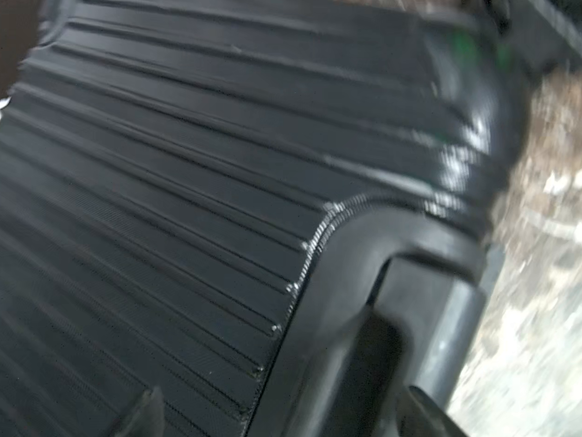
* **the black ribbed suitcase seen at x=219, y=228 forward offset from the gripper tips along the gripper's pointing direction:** 74 millimetres
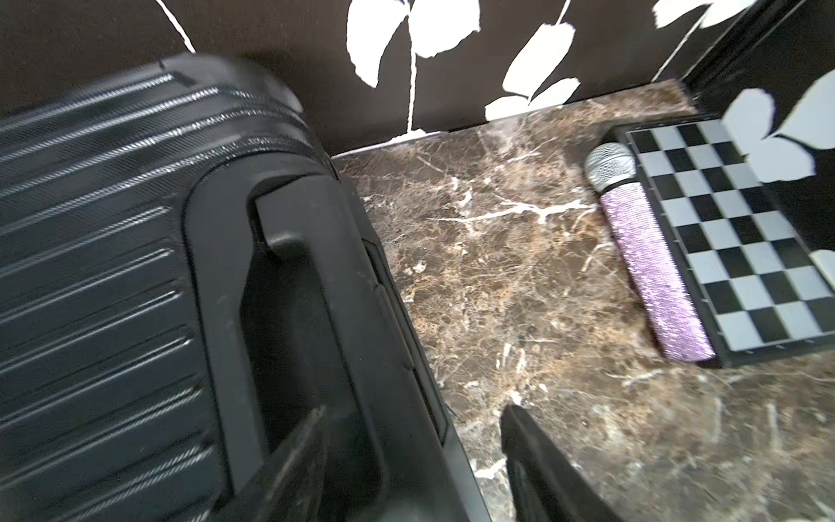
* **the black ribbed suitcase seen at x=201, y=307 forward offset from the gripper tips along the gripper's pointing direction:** 32 millimetres
